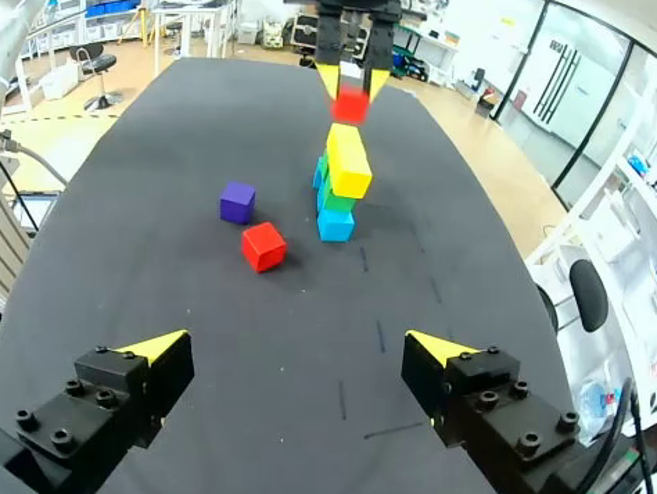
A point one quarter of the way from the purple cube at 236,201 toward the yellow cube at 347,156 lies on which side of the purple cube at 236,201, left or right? right
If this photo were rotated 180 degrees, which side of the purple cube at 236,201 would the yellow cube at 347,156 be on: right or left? left
